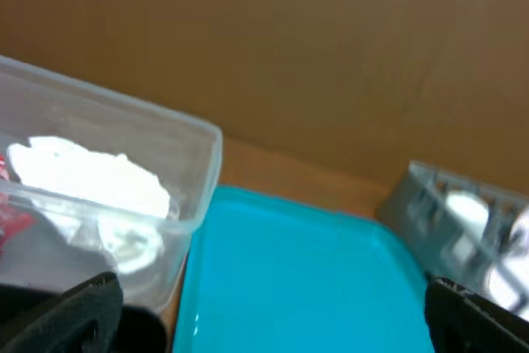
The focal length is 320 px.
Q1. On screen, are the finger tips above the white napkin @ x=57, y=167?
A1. No

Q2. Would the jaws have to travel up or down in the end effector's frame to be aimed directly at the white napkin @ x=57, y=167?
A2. Down

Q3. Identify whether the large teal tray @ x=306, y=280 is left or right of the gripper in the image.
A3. Right

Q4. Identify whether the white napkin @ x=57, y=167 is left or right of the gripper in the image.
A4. Left

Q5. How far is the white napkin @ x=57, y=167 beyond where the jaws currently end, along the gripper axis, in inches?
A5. 7.6 in

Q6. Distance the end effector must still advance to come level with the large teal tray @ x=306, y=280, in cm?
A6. 19.6 cm

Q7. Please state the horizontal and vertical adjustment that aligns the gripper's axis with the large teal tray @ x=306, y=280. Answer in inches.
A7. 1.3 in to the right, 7.3 in down

